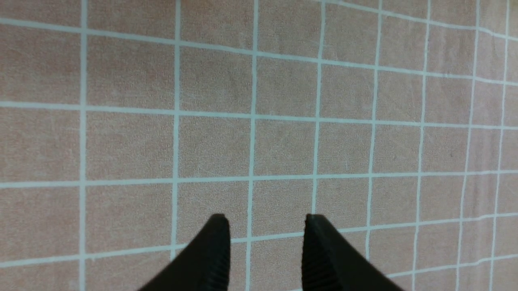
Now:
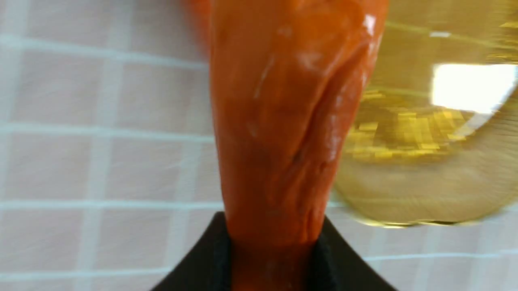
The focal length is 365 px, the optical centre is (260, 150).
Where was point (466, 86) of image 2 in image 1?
out of view
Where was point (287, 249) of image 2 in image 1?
moved
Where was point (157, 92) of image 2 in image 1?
out of view
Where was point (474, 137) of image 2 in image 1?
out of view
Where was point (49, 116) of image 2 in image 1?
out of view
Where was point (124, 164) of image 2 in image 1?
out of view
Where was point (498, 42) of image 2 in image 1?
out of view
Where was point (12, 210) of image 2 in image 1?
out of view
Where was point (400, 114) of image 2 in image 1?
out of view
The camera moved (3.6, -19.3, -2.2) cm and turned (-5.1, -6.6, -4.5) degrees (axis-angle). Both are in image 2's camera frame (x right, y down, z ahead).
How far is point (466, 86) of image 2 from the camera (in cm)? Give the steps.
Match in image 1: out of view, so can't triangulate
Depth ≈ 26.3 cm
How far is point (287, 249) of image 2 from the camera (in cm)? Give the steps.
Match in image 1: it moved, so can't triangulate
Depth ≈ 9.3 cm
